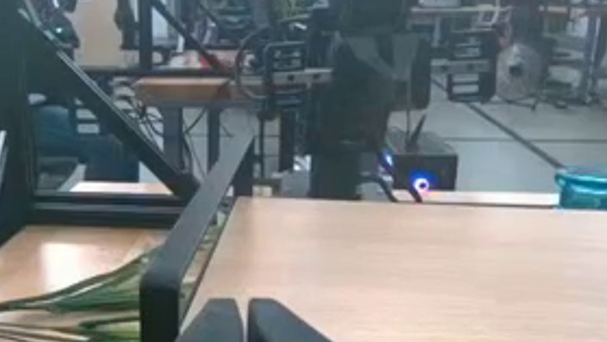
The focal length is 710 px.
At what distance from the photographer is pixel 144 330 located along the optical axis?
0.598 ft

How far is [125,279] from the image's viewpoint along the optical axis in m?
0.607

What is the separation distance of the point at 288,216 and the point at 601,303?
0.458 ft

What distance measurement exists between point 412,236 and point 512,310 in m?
0.076

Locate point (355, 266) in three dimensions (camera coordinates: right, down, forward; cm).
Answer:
(2.0, 3.8, 28.4)

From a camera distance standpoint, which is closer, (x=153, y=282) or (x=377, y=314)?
(x=153, y=282)

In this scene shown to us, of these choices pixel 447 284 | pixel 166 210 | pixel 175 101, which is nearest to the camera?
pixel 447 284

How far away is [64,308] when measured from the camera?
55.5 centimetres

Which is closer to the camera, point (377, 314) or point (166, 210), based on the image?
point (377, 314)

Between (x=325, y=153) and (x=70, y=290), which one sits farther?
(x=325, y=153)

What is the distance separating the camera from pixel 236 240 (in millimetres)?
308

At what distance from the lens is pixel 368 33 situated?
0.608m

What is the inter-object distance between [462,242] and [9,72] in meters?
0.565

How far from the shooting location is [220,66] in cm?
209.7

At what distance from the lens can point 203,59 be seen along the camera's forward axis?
2.120m

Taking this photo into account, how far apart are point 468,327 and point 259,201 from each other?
0.499 ft

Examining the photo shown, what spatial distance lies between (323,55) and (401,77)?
0.109m

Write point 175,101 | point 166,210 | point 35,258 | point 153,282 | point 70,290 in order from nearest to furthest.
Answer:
point 153,282 < point 70,290 < point 35,258 < point 166,210 < point 175,101

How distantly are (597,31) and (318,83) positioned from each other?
4.291 meters

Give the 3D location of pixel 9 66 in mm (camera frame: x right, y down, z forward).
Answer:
(-311, -112, 714)

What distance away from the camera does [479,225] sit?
1.125ft

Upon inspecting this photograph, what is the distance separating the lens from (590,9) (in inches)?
176.58

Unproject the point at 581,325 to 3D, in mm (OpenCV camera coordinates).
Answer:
(88, 50, 241)
